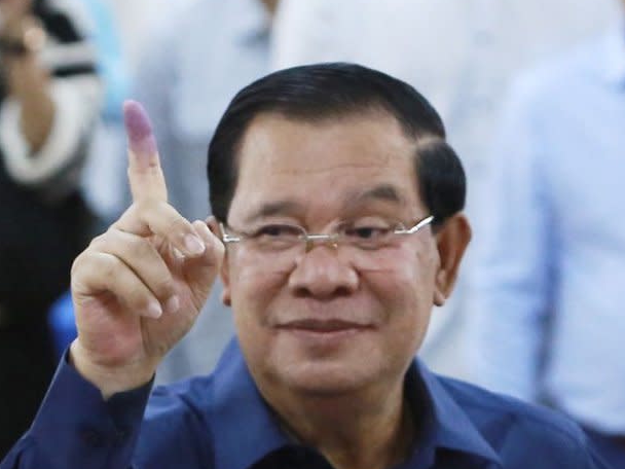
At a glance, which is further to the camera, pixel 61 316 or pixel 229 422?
pixel 61 316

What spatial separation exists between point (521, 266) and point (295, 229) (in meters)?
3.12

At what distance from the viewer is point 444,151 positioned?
5.78 m

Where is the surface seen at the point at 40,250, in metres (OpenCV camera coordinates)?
(-0.59, 0.03, 9.13)

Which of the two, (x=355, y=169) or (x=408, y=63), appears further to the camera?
(x=408, y=63)

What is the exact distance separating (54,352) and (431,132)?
12.8ft

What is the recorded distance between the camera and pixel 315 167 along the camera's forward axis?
547cm

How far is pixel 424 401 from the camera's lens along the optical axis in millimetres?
5828

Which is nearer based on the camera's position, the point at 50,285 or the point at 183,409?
the point at 183,409

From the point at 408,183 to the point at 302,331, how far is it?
12.1 inches

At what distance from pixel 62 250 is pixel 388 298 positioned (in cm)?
374

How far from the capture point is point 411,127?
5.68 m

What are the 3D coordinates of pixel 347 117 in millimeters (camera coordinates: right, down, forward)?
(47, -153, 5567)

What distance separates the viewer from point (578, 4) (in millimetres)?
9229

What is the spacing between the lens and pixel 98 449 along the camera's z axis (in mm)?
4937

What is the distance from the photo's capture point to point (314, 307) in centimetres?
541

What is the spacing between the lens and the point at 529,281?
8524 mm

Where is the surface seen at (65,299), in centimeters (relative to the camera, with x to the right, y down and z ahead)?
(-59, 15, 1004)

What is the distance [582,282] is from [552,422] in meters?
2.42

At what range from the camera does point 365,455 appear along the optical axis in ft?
18.9

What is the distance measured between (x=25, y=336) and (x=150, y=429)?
3.86m
